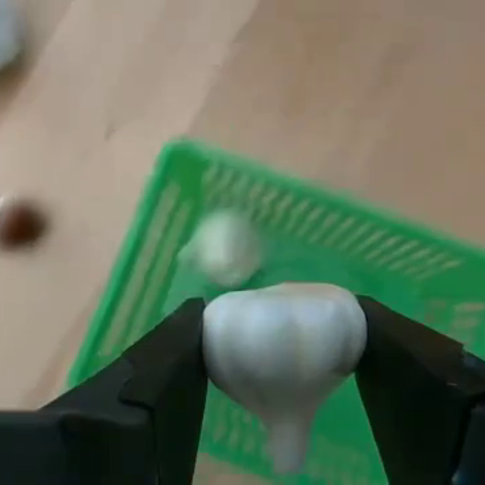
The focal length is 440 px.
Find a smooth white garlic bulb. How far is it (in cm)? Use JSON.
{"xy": [283, 340], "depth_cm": 8.6}
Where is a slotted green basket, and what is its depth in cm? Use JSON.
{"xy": [392, 290], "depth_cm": 22.6}
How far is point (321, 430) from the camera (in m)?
0.216
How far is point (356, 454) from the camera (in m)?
0.207
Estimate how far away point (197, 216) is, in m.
0.219
